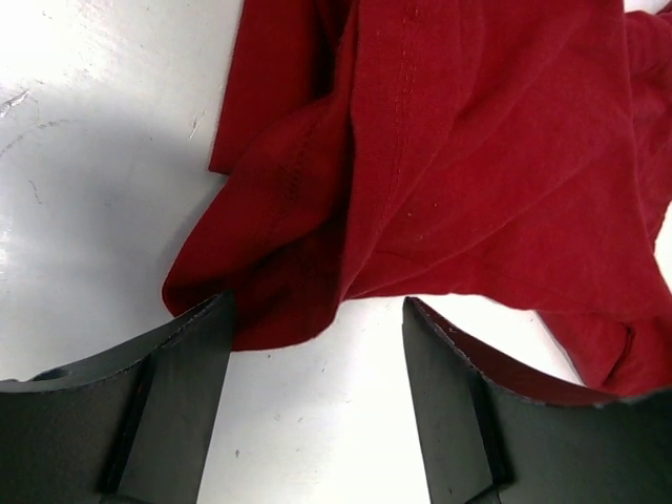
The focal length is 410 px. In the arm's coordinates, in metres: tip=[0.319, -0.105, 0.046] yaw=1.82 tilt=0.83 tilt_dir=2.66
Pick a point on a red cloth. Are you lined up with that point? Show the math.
Red cloth: pixel (423, 146)
Going straight down, the gripper lands at: (300, 292)
Gap right in the image ≈ 0.036 m
Gap up in the image ≈ 0.055 m
Image right, in the arm's axes = (cos(yaw), sin(yaw)) = (cos(1.82), sin(1.82)) = (-0.247, 0.969)
Image up, in the arm's axes = (-sin(yaw), cos(yaw)) = (-0.969, -0.247)
Move = gap right * image right + gap up * image up = 0.036 * (-0.247, 0.969) + 0.055 * (-0.969, -0.247) = (-0.062, 0.021) m
New position = tip + move = (0.319, -0.105) + (-0.062, 0.021) = (0.257, -0.084) m
Distance to move = sqrt((-0.062)^2 + 0.021^2) = 0.065 m
Lined up (within 0.02 m)? 0.065 >= 0.02, so no
